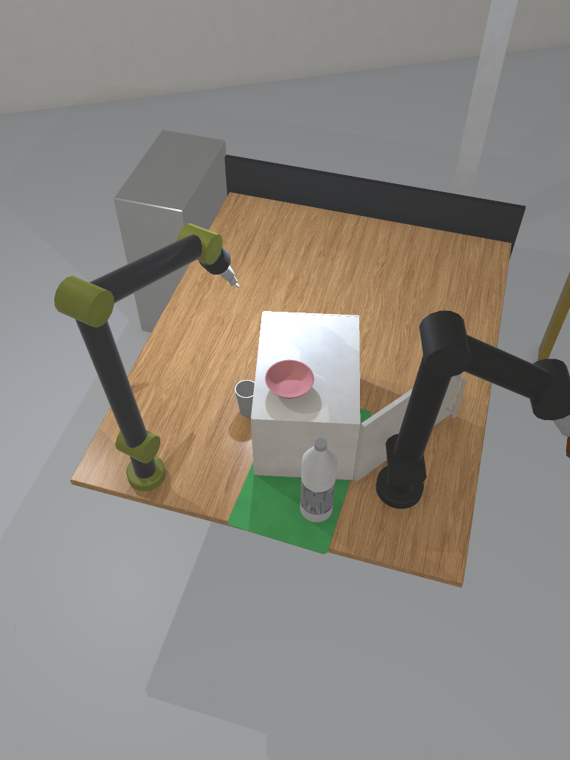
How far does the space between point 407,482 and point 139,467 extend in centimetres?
71.6

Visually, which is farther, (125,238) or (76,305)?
(125,238)

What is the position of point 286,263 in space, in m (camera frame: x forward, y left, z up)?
(2.635, -0.004, 0.420)

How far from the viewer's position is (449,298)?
252.1cm

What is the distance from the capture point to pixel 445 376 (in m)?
1.58

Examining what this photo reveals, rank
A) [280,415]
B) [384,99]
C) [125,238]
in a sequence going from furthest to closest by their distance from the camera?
[384,99]
[125,238]
[280,415]

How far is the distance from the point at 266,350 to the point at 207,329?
0.47 meters

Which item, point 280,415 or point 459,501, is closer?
point 280,415

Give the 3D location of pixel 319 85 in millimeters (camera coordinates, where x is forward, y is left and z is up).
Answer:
(4649, -219, 1865)

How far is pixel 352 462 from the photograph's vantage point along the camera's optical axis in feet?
6.52

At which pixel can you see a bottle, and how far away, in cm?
(318, 482), 181.4 cm

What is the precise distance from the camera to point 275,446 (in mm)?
1950

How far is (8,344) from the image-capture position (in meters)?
3.24

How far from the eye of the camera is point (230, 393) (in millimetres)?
2254

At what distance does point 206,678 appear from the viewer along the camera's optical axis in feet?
7.65

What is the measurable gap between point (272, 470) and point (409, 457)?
15.88 inches

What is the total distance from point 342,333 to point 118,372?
2.221 feet

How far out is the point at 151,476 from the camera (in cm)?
202.4
